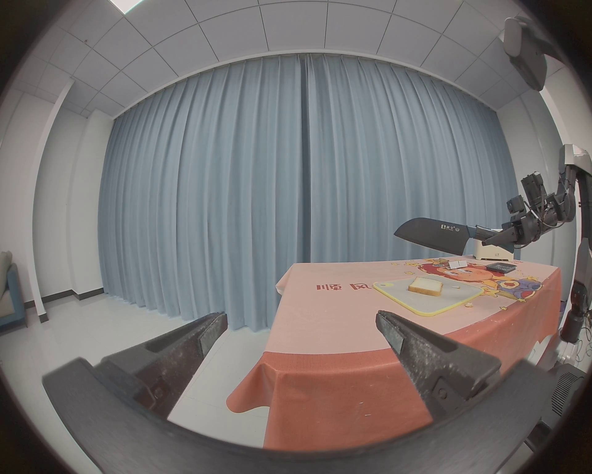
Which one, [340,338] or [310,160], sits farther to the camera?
[310,160]

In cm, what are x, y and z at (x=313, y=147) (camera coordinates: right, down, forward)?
(13.5, -69.0, 115.2)

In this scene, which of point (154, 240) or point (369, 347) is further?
point (154, 240)

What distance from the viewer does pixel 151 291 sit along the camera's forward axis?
4.362ft

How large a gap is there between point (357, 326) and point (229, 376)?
3.499ft

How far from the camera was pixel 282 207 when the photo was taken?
1208 millimetres

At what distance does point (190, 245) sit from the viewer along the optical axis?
4.179ft

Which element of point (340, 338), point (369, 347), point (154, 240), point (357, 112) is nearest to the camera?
point (369, 347)

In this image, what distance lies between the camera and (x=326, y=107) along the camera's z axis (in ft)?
3.85

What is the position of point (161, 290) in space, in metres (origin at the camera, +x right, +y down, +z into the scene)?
(-1.428, 0.582, 1.342)

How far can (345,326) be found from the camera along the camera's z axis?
229mm

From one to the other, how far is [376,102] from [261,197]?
4.563 feet

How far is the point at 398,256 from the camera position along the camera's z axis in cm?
116.6

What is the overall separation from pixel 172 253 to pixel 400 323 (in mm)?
1739

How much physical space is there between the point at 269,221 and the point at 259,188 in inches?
11.22

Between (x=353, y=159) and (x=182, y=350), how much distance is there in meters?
1.43

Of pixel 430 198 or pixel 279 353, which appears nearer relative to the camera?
pixel 279 353

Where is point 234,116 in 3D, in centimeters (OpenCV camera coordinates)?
(-55.2, -107.8, 118.7)

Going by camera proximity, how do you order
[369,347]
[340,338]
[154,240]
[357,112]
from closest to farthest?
1. [369,347]
2. [340,338]
3. [357,112]
4. [154,240]

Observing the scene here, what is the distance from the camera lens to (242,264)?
127.8cm

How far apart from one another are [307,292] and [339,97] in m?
1.68

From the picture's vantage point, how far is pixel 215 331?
0.09 metres

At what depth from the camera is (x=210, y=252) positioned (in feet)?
4.13
